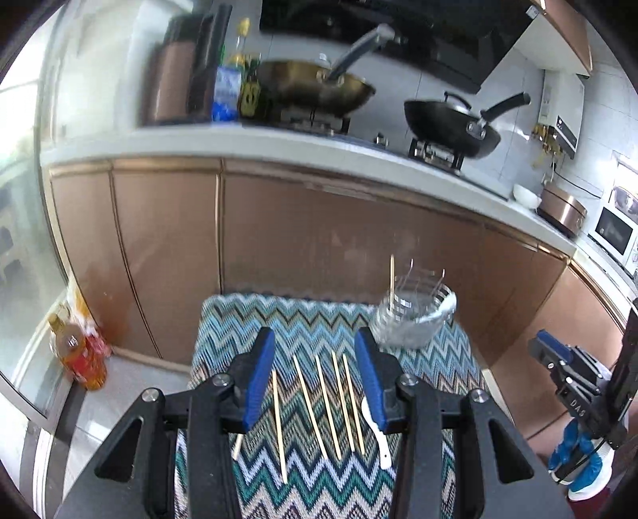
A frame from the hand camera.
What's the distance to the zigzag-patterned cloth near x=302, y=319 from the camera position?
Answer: 50.2 centimeters or so.
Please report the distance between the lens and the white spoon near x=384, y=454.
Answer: 28.9 centimeters, roughly.
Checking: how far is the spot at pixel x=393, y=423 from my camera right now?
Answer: I'd say 6.5 centimeters.
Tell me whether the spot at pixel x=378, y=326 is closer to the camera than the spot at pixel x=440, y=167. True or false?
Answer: true
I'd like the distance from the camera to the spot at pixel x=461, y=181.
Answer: Close to 42.0 centimeters.
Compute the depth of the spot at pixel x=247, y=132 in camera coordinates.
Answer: Close to 33.9 centimeters.
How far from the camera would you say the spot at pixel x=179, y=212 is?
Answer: About 41.1 centimeters.
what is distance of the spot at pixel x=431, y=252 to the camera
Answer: 50.0 centimeters.
